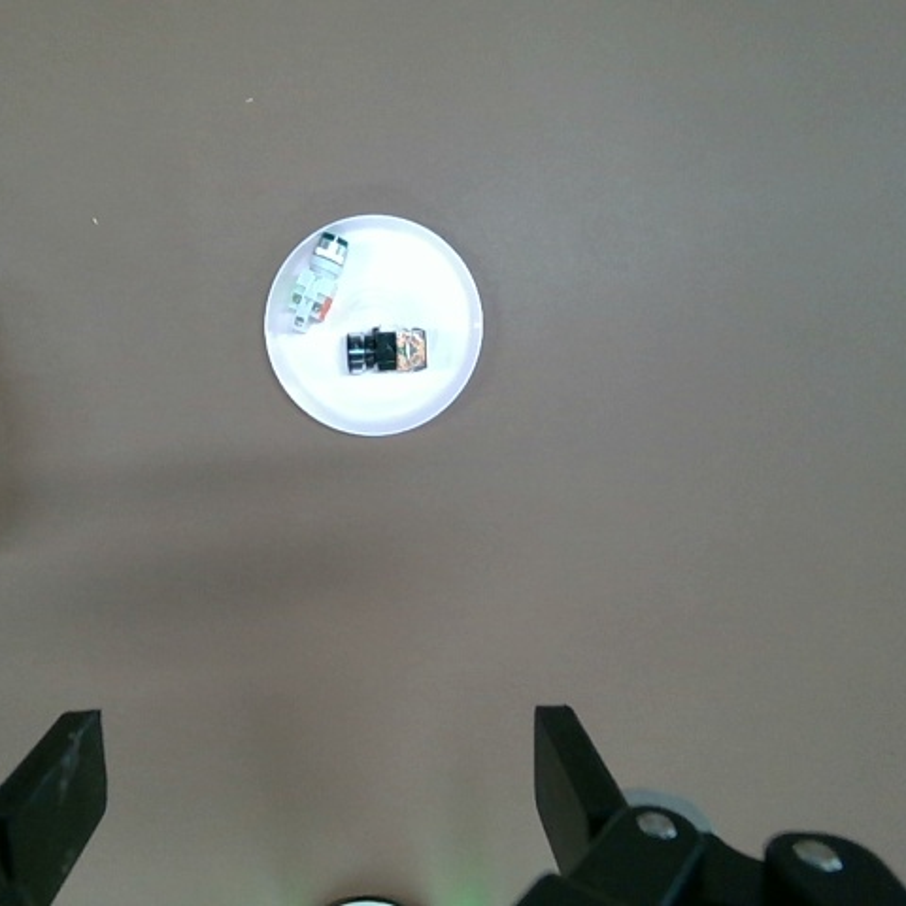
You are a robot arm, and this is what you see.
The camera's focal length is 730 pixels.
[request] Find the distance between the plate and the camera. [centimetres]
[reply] 62.2 centimetres or so.
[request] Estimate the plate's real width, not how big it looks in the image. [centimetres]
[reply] Close to 18.4 centimetres.
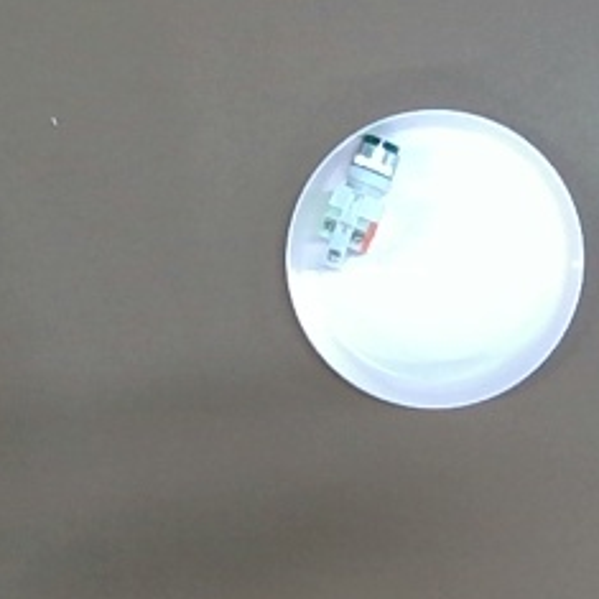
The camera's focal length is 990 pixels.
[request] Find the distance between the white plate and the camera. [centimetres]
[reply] 62.8 centimetres or so.
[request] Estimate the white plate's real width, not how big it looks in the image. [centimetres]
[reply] Close to 18.4 centimetres.
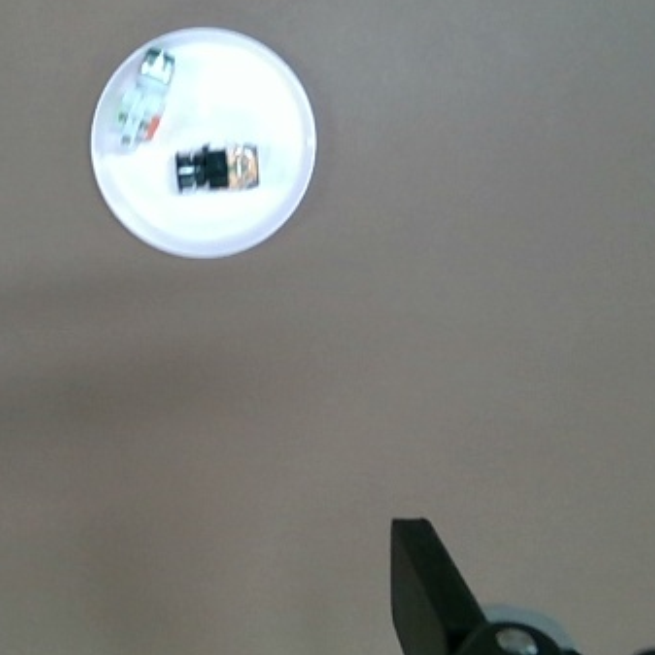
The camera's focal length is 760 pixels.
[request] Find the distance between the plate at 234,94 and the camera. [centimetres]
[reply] 62.1 centimetres or so.
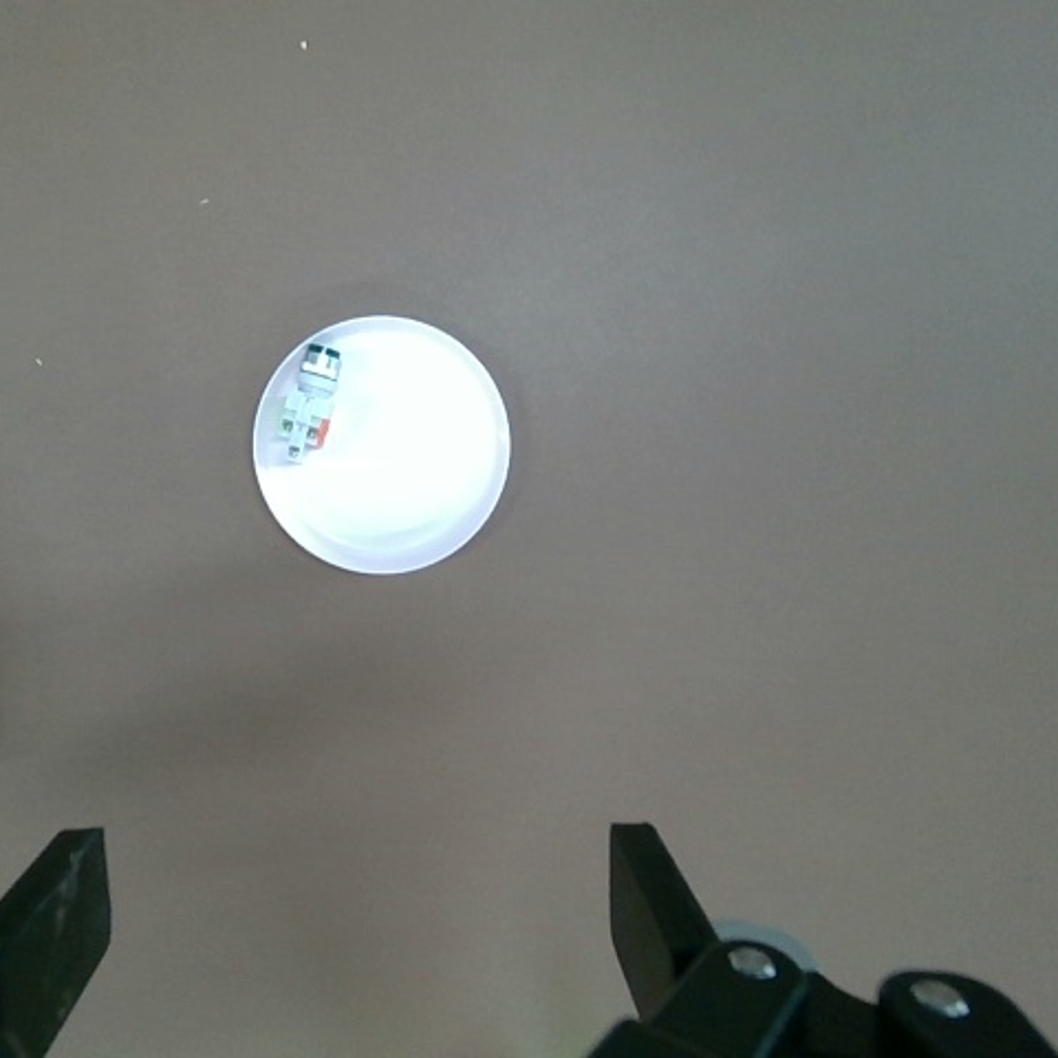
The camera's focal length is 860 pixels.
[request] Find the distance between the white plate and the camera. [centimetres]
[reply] 62.7 centimetres or so.
